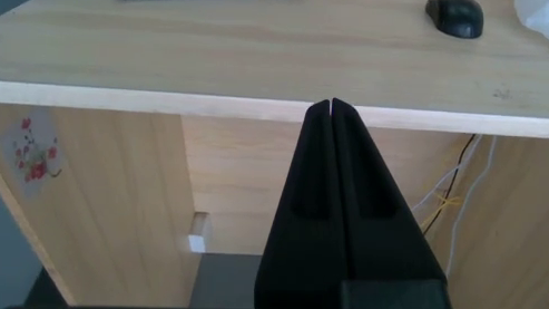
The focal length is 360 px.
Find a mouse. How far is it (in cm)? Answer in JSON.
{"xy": [454, 12], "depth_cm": 39.4}
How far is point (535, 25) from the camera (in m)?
0.399
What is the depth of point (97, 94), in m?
0.255
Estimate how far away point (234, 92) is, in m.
0.260
